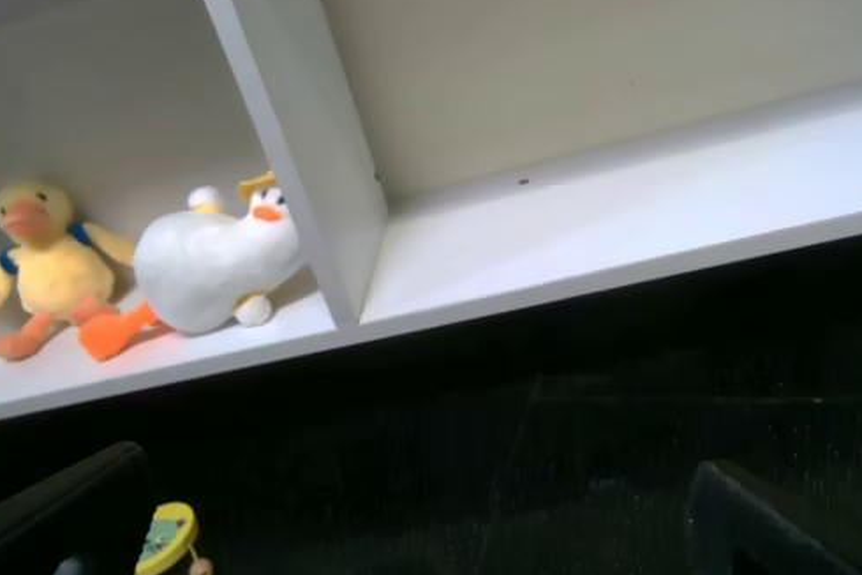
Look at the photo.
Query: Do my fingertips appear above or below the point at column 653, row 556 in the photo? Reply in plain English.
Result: In the photo, the fingertips are above the point at column 653, row 556.
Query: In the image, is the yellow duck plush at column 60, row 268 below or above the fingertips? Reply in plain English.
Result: The yellow duck plush at column 60, row 268 appears above the fingertips in the image.
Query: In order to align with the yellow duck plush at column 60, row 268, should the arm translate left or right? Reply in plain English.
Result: The side of the gripper that the yellow duck plush at column 60, row 268 is on is the left.
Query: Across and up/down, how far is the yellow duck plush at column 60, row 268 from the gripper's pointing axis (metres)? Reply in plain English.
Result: The alignment correction needed for the yellow duck plush at column 60, row 268 in the gripper's own frame is 0.279m to the left and 0.120m down.
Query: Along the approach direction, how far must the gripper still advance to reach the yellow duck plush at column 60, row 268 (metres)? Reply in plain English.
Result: Measured along the approach axis, the fingertips are short of the yellow duck plush at column 60, row 268 by 0.302m.
